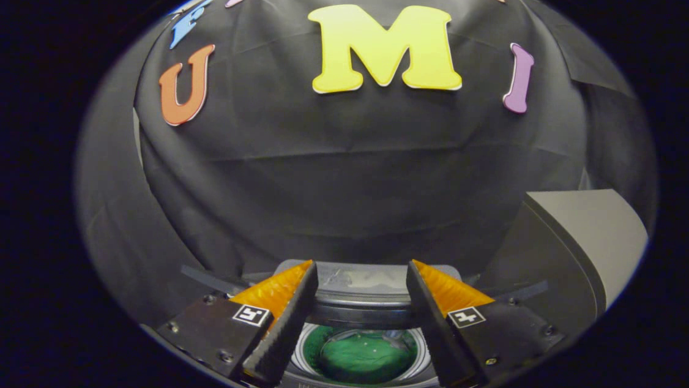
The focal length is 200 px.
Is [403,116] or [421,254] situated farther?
[421,254]

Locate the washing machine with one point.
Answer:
(362, 387)

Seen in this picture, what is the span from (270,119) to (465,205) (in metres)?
0.655

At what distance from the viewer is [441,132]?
1.431 feet

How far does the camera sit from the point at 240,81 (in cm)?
39.4

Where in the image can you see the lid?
[365, 283]

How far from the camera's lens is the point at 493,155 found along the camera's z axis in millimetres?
452

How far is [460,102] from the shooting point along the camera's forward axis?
0.383 meters

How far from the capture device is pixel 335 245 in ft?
2.240

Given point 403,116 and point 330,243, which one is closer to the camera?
point 403,116

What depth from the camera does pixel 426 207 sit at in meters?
0.568

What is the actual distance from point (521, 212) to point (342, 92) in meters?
0.454

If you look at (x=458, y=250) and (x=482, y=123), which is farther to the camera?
(x=458, y=250)

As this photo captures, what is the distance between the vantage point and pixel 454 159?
1.554 feet

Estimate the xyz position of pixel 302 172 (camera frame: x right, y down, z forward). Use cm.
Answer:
(-11.6, -6.8, 53.3)

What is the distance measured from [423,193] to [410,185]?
0.054 metres

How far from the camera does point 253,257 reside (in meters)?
0.788

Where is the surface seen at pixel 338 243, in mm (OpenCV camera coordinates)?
(-23, 202, 678)

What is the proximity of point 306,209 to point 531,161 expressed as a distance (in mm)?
795
